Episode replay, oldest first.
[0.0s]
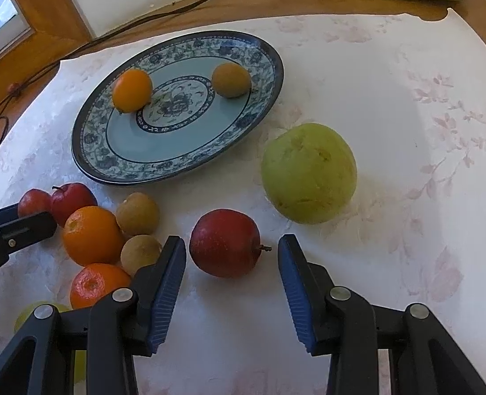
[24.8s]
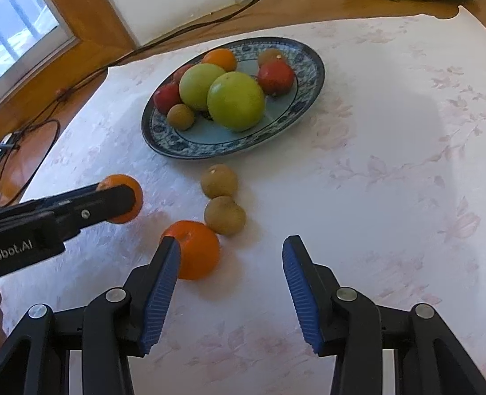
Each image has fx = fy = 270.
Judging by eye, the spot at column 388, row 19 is 258 millimetres from the camera.
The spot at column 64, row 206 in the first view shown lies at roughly 142 millimetres from the camera.
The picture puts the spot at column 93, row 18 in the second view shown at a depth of 384 millimetres.
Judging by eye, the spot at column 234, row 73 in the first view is 173 millimetres from the camera.
